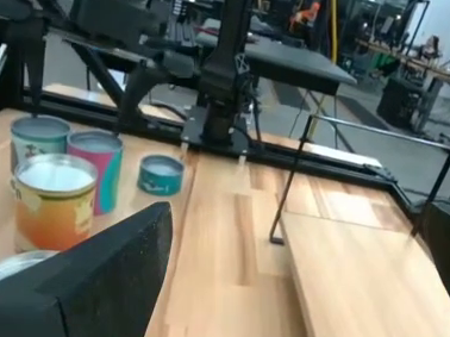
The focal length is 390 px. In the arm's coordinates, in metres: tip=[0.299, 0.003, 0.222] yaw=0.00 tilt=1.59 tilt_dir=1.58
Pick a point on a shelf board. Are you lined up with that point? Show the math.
Shelf board: at (368, 289)
Spot straight below the gripper: below the picture
Offset right in the picture ≈ 0.151 m
Offset up in the picture ≈ 0.237 m
Picture right, in the arm's axes = (cos(yaw), sin(yaw)) = (cos(0.00), sin(0.00)) = (1.000, 0.000)
Picture up, in the arm's axes = (-sin(yaw), cos(yaw)) = (0.000, 1.000)
Move = offset right · picture right + offset up · picture up = 0.151 · (1.000, 0.000) + 0.237 · (0.000, 1.000) = (0.151, 0.237) m
New position = tip + move = (0.299, 0.003) + (0.151, 0.237) = (0.450, 0.240) m
Distance to move = √(0.151² + 0.237²) = 0.281 m
Lined up (within 0.02 m)? 0.281 ≥ 0.02, so no
